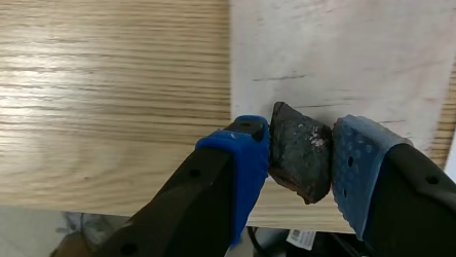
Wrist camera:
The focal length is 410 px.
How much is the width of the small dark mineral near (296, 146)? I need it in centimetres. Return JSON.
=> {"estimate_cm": 2.2}
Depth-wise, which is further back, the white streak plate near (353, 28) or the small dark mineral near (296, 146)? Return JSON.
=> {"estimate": "small dark mineral"}
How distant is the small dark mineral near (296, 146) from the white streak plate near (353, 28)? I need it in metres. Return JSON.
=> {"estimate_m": 0.050}
